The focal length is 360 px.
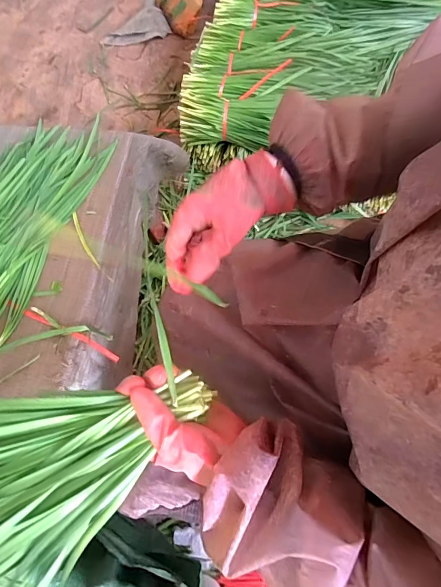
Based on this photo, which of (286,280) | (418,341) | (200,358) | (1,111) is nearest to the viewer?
(418,341)

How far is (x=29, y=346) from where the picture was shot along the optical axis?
0.490 m

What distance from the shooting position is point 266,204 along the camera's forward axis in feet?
1.091

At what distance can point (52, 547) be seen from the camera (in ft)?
0.992

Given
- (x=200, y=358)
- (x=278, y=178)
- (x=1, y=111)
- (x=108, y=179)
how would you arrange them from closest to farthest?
(x=278, y=178) < (x=200, y=358) < (x=108, y=179) < (x=1, y=111)

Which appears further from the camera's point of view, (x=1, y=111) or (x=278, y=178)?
(x=1, y=111)

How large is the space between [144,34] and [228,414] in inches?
47.57

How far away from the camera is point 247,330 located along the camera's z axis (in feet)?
1.432

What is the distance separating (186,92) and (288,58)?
0.774ft

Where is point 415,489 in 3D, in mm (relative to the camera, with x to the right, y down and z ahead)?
(104, 105, 221)

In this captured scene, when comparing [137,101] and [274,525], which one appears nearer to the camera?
[274,525]

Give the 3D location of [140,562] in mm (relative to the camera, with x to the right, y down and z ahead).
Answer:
(-102, 329, 470)

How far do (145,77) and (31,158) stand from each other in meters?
0.667

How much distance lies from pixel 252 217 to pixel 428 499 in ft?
0.744

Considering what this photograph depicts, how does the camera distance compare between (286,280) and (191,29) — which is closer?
(286,280)

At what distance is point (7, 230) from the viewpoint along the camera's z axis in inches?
19.45

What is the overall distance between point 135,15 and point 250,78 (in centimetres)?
62.3

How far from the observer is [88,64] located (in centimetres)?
105.5

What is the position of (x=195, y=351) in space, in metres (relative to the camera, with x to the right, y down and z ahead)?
(-0.037, 0.078, 0.516)

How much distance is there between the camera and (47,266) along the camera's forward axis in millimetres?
532

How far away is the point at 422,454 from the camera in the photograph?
0.746 ft

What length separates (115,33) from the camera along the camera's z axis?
3.537 ft

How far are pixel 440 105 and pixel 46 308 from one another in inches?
19.70
